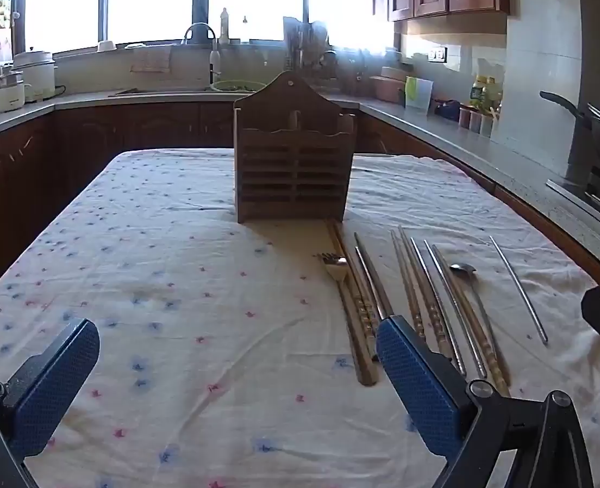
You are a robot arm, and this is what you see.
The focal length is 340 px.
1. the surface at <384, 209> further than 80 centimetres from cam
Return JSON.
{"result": false}
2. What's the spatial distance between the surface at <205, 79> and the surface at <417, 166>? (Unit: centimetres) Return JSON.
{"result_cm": 144.2}
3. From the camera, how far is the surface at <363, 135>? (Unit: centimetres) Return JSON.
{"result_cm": 137.1}
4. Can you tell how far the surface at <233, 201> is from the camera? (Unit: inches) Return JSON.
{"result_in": 18.4}
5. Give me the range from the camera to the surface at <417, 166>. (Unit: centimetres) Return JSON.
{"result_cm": 76.6}
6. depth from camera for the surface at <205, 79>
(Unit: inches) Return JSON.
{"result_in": 66.6}
